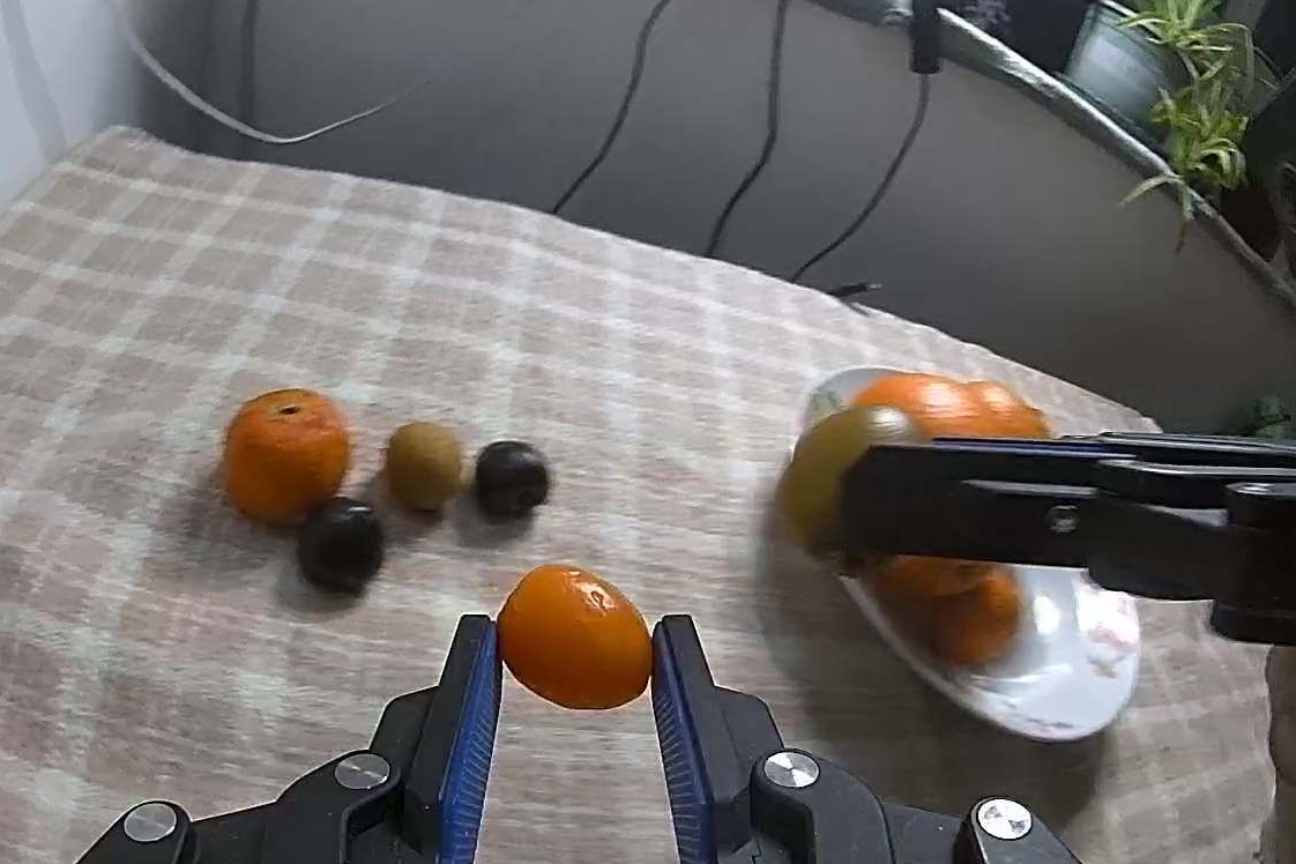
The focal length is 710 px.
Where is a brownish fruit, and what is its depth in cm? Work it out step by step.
Pixel: (419, 454)
Edge pixels: (425, 422), (425, 509)
Size in pixels = 509 - 422 = 87 px
Actual size: about 2.6 cm
Depth = focal length * actual size / size in pixels = 710 * 2.6 / 87 = 21.2 cm
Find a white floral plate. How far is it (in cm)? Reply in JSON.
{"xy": [1067, 673], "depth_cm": 21.3}
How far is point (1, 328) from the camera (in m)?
0.200
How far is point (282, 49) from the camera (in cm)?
41.5
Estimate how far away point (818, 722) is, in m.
0.192
